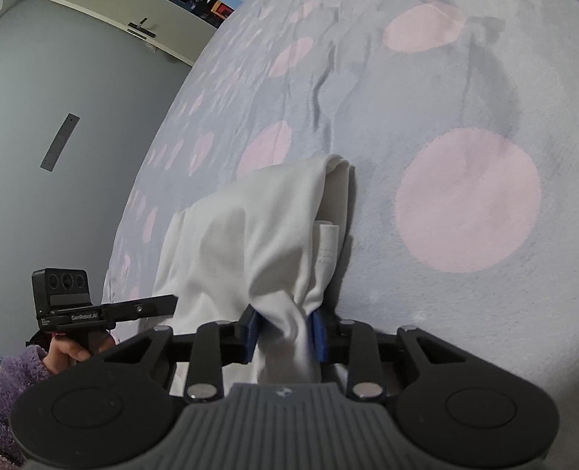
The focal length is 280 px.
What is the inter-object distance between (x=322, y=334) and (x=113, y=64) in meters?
2.339

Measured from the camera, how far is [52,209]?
1318mm

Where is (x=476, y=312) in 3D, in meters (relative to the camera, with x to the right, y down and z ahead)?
(0.070, 0.028, 0.086)

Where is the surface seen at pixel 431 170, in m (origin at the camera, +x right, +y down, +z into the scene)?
(0.067, -0.031, 0.119)

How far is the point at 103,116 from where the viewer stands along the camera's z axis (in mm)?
1529

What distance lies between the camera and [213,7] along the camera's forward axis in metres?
2.847

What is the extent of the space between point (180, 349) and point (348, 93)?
0.188 m

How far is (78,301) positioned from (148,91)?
203.0 cm

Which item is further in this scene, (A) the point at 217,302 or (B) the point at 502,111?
(A) the point at 217,302

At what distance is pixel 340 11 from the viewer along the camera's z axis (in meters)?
0.250

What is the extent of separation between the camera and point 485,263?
3.50 inches

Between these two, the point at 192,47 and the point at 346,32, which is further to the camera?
the point at 192,47

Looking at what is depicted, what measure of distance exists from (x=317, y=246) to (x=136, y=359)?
87 millimetres

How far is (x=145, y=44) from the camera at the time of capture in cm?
165.5

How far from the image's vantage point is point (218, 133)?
1.151ft

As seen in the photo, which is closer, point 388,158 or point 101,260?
point 388,158

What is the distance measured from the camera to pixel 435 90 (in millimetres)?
129

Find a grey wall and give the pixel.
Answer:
[65, 83]
